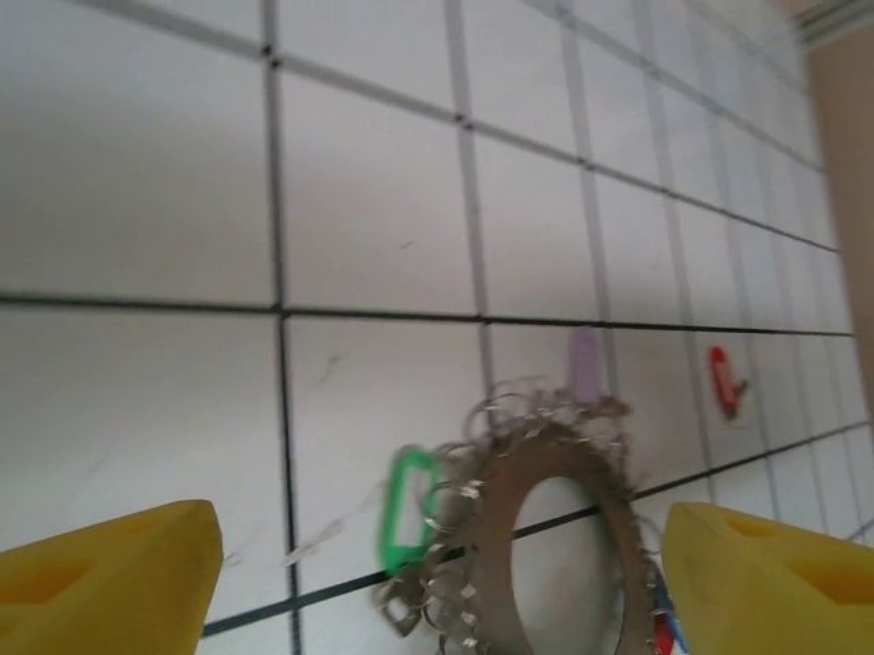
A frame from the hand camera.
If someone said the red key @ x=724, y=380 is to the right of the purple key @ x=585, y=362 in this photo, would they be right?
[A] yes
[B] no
[A] yes
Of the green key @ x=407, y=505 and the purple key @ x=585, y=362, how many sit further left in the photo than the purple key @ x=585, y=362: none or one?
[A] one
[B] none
[A] one
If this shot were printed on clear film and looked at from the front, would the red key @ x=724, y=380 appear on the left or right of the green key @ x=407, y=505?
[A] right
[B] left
[A] right
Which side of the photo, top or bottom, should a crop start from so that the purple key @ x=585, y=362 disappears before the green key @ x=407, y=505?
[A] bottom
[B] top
[B] top
